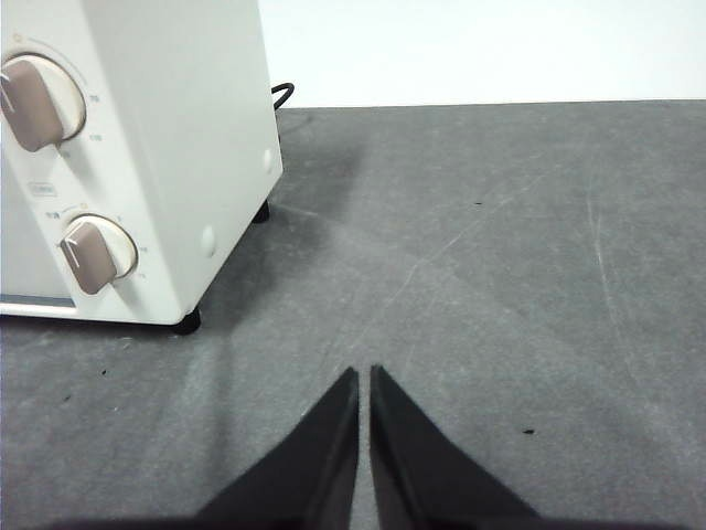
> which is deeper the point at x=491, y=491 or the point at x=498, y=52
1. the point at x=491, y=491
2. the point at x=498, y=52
2
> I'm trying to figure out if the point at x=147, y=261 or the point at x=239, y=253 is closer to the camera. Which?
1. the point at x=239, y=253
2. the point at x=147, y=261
2
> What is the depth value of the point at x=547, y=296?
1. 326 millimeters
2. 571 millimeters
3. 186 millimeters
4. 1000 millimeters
1
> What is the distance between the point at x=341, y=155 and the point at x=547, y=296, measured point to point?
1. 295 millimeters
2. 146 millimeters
1
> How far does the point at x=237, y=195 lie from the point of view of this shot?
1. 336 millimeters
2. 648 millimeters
1
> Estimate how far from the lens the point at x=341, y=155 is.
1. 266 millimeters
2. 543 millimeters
2
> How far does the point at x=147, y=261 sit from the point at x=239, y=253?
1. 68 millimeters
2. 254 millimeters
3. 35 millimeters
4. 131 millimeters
4
